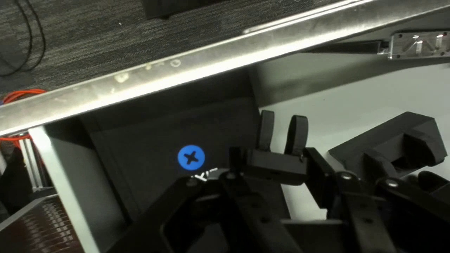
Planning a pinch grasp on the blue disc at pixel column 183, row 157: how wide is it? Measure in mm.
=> My estimate is 21 millimeters.
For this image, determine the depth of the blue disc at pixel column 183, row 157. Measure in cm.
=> The depth is 19.8 centimeters.
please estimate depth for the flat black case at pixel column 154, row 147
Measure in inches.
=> Roughly 7.7 inches.
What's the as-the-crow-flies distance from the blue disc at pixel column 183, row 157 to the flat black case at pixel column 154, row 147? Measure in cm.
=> Looks like 2.3 centimeters.
